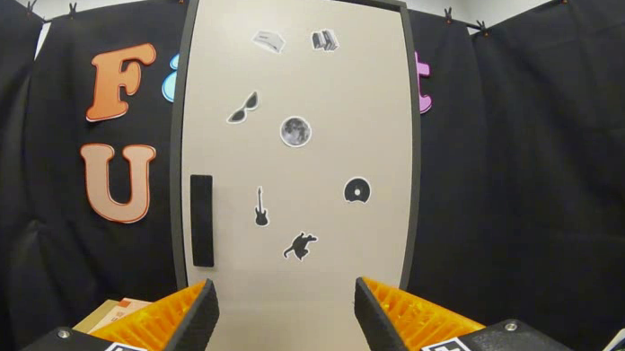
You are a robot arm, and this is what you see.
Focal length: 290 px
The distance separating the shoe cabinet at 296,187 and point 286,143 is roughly 3in.
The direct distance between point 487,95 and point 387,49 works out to 41in.
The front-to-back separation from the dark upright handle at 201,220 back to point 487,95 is 32in.
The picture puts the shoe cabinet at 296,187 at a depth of 16in.
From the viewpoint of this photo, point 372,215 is 17in away.
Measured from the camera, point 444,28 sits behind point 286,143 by 30in.
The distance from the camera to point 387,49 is 17in.
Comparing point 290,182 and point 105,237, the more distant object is point 105,237.
